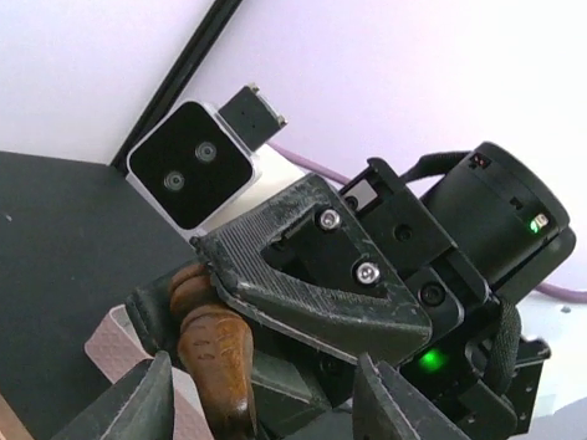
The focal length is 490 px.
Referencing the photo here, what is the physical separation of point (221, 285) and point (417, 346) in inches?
2.81

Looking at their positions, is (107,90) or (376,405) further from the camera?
(107,90)

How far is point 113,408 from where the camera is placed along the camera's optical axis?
6.8 cm

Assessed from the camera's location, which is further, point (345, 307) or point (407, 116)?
point (407, 116)

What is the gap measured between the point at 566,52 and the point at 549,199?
57.1 cm

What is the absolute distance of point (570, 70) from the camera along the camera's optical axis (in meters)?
0.68

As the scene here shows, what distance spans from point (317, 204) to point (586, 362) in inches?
8.55

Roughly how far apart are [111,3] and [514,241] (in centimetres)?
67.4

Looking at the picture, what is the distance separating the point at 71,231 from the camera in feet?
2.08

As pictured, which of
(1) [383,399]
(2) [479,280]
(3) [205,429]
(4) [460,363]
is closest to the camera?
(1) [383,399]

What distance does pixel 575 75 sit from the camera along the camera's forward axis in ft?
2.24

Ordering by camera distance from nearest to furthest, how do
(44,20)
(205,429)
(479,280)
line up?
1. (479,280)
2. (205,429)
3. (44,20)

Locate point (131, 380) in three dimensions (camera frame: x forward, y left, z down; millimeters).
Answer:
(78, 26, 26)

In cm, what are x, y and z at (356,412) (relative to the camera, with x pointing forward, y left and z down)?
(9.7, -1.2, 3.8)

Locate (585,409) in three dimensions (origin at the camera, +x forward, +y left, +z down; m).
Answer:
(0.684, -0.395, 0.257)

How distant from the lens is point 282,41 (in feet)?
2.74

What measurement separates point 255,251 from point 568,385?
248 millimetres

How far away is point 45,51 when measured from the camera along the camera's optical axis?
659 mm

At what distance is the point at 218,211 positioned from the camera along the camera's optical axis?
0.19m

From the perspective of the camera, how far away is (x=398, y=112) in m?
0.77

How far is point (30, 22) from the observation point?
2.010ft

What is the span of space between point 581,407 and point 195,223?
701 mm

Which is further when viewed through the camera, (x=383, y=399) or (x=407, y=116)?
(x=407, y=116)
